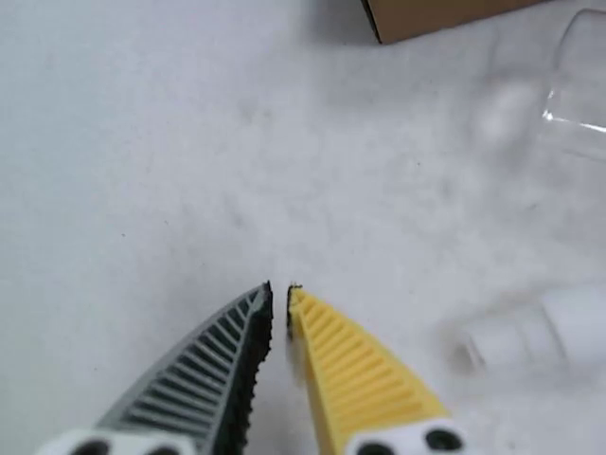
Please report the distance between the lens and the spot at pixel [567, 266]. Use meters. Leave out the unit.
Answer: 0.149
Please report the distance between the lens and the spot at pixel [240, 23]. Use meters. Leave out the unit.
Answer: 0.248
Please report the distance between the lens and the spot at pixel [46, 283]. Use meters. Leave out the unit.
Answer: 0.232
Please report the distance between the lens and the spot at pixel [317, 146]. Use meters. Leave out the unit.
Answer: 0.203
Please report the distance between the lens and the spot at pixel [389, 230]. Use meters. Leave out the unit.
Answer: 0.176
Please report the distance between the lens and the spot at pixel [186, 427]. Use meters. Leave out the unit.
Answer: 0.080
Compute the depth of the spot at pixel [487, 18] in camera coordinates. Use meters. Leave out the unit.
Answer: 0.192
